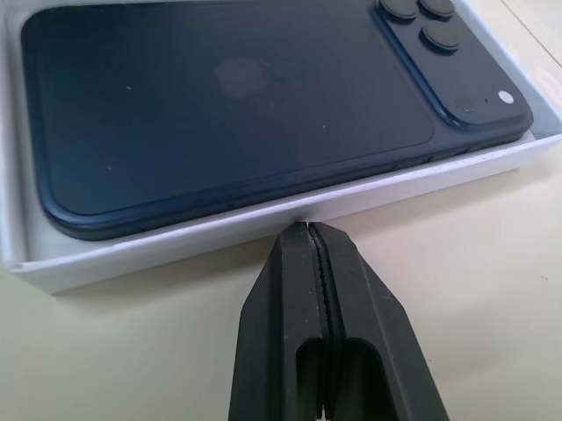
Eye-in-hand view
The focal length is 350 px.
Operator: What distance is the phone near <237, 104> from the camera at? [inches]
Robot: 4.0in
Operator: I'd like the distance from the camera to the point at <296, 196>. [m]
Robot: 0.093m
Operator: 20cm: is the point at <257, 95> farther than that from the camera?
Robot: No
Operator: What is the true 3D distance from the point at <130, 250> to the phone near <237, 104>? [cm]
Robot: 5.0cm
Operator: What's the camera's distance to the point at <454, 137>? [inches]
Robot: 4.5in
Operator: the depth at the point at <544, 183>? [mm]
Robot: 149mm
